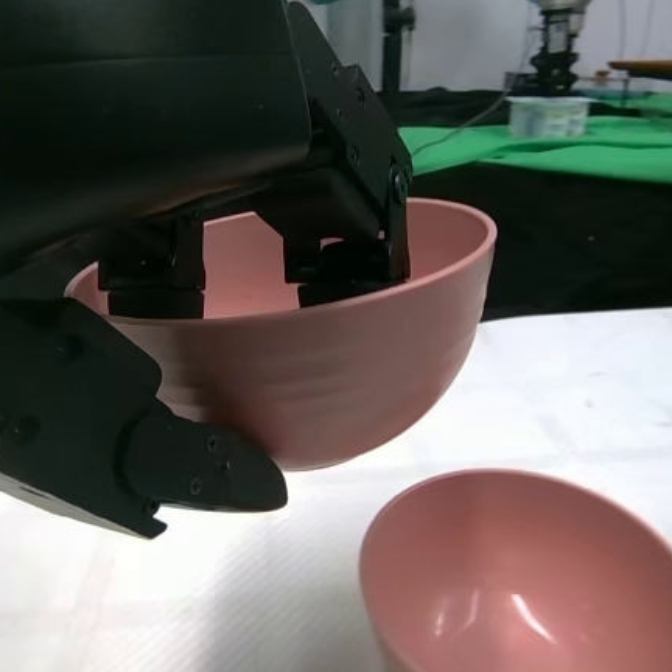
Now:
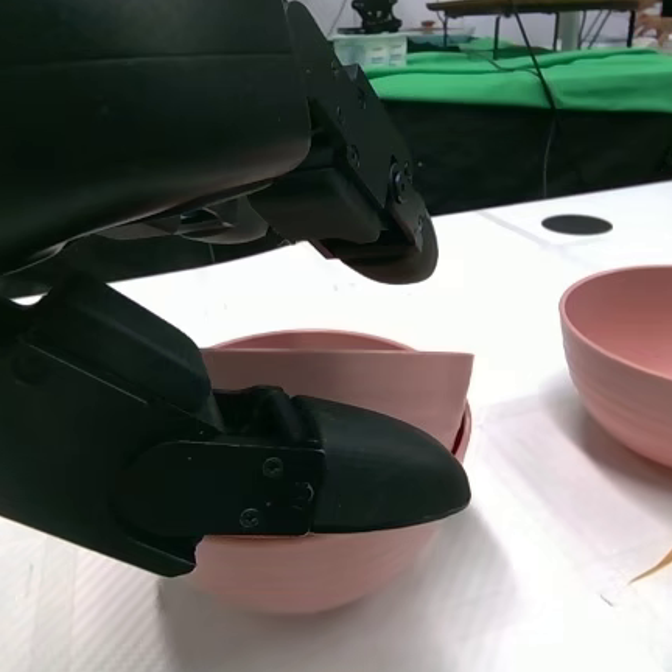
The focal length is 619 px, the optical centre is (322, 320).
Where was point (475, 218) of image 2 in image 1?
[657, 319]
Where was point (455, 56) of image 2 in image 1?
[635, 123]
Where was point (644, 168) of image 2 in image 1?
out of view
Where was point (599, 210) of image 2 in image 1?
out of view
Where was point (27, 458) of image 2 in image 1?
on the gripper
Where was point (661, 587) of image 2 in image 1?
out of view
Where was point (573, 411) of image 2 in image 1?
out of view
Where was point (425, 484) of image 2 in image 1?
on the gripper
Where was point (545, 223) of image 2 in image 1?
out of view
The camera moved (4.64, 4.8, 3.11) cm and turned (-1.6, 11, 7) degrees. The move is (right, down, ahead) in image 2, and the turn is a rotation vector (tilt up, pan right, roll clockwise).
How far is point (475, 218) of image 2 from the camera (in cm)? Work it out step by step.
In image 1: (657, 319)
Lens distortion: small
Without the rotation = (657, 319) rotated by (1.6, -11, -7) degrees = (513, 272)
Parallax in y = 272 - 218 = 54 px
Pixels from centre = 272 - 320 = -48 px
Depth = (focal length * move down - pixels from centre * move ahead) / parallax = (619 * 4.8 - (-48) * 3.11) / 54 = (2971.2 - (-149.28)) / 54 = 3120.48 / 54 = 57.8 cm
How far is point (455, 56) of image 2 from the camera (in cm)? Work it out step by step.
In image 1: (635, 123)
Lens distortion: small
Without the rotation = (635, 123) rotated by (1.6, -11, -7) degrees = (475, 91)
Parallax in y = 91 - 56 = 35 px
Pixels from centre = 91 - 320 = -229 px
Depth = (focal length * move down - pixels from centre * move ahead) / parallax = (619 * 4.8 - (-229) * 3.11) / 35 = (2971.2 - (-712.19)) / 35 = 3683.39 / 35 = 105.2 cm
